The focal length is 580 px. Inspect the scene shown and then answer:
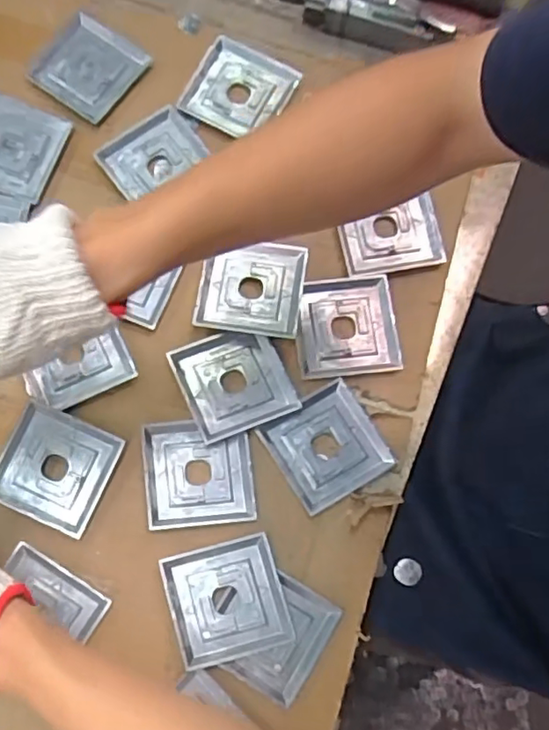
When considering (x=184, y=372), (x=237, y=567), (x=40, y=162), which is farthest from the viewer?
(x=40, y=162)

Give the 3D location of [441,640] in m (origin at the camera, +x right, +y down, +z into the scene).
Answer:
(0.143, 0.246, 0.490)

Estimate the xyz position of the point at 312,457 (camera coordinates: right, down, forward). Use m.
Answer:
(0.029, 0.085, 0.495)

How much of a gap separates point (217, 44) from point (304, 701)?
0.602 metres

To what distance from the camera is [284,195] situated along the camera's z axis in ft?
1.169

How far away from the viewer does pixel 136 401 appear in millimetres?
484

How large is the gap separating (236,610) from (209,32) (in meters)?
0.548

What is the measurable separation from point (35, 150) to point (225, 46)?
20.8 centimetres

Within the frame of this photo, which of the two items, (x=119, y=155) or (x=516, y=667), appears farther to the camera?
(x=119, y=155)

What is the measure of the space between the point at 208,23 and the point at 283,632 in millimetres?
570

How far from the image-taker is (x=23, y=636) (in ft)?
1.006

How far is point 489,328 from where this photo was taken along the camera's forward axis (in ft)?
1.897

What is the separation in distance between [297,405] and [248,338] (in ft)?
0.240

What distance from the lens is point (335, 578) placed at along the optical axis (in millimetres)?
463

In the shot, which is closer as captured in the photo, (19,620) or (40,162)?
(19,620)

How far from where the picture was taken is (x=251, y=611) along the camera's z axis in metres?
0.436

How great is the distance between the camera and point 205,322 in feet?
1.678

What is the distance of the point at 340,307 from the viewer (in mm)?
547

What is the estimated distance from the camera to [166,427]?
48.2 centimetres

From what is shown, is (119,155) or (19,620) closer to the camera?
(19,620)

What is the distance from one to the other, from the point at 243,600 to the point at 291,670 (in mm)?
68

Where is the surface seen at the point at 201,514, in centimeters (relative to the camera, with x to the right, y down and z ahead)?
(-6.3, 12.9, 46.3)

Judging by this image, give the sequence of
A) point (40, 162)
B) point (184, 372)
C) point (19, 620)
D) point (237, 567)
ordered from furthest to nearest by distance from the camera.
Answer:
point (40, 162) > point (184, 372) > point (237, 567) > point (19, 620)
